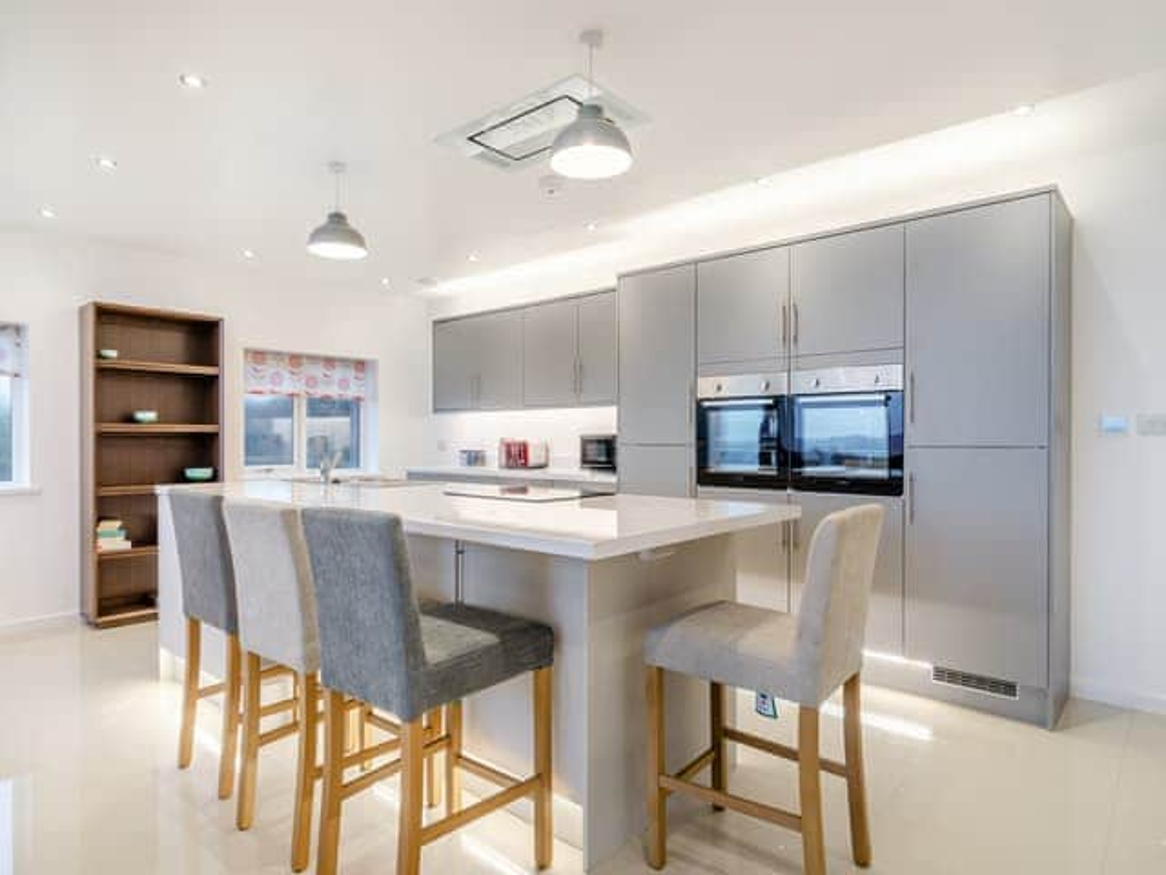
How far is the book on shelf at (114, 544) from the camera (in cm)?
445.3
